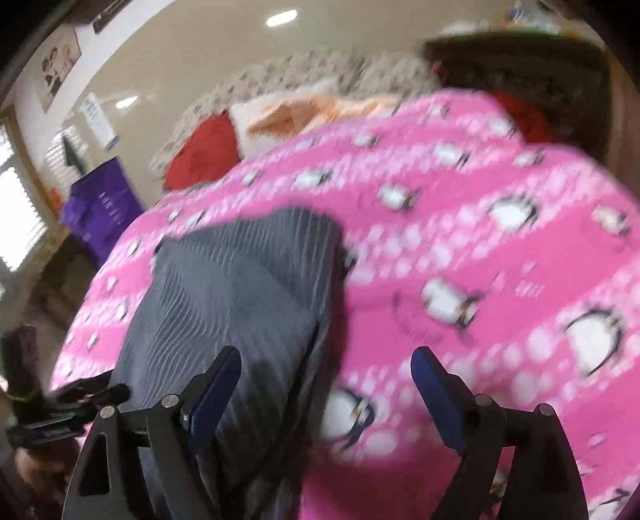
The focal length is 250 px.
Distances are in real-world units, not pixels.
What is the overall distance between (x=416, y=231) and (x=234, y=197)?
0.839 feet

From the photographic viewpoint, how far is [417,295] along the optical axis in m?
0.180

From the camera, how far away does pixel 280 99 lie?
64.9cm

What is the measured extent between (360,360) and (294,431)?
66mm

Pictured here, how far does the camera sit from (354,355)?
17.0 cm

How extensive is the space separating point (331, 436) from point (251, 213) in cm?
25.3

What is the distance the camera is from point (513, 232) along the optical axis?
6.29 inches

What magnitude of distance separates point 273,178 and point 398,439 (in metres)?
0.339

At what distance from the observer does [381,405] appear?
5.50 inches

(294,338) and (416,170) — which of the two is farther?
(416,170)

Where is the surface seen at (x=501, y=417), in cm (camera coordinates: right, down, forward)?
(5.9, 4.4, 5.6)

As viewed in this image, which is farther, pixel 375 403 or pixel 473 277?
pixel 473 277

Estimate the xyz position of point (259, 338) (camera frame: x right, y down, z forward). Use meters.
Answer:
(-0.042, 0.036, 0.161)

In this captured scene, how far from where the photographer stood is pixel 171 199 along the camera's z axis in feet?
1.748

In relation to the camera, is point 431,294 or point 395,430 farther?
point 431,294

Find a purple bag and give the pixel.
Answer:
[102,204]

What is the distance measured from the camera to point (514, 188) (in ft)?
0.588

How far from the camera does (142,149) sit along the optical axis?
0.972 m
